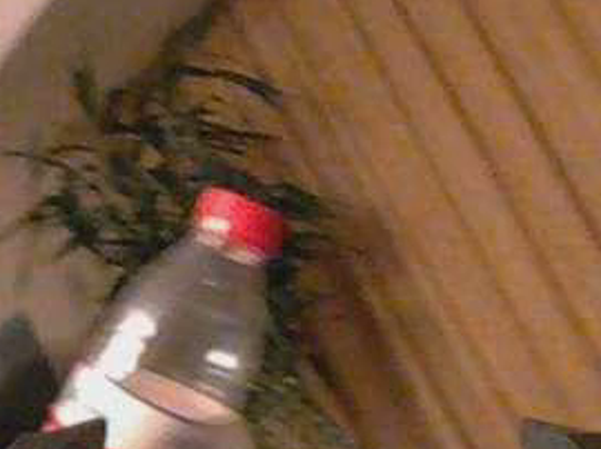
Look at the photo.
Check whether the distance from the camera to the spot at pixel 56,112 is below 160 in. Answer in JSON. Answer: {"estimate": true}
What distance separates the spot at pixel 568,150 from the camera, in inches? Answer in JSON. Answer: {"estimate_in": 91.3}
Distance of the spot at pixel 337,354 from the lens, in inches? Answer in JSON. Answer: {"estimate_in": 113.9}
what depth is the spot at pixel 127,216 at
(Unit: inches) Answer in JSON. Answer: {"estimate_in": 91.2}
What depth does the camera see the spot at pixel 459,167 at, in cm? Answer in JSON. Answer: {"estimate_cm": 251.7}
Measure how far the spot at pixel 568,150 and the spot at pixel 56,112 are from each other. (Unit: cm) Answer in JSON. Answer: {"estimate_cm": 170.8}
